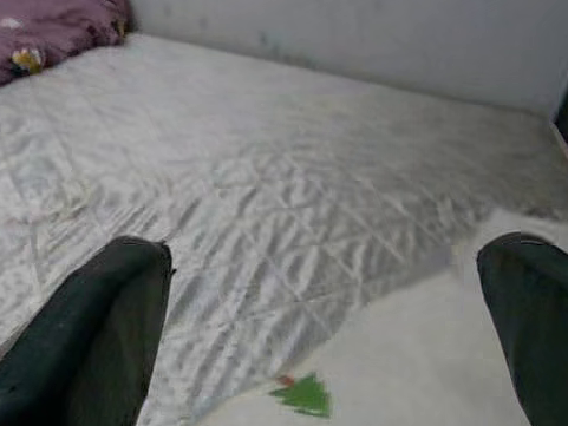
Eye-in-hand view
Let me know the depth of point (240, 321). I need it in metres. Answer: It's 0.568 m away.
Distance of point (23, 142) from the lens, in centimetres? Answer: 85.2 cm or so.
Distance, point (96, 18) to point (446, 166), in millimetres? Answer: I get 977 mm.
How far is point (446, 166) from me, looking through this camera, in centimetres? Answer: The camera is 95.8 cm from point (446, 166).
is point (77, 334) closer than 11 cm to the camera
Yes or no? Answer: yes
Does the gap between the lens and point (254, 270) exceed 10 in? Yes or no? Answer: yes
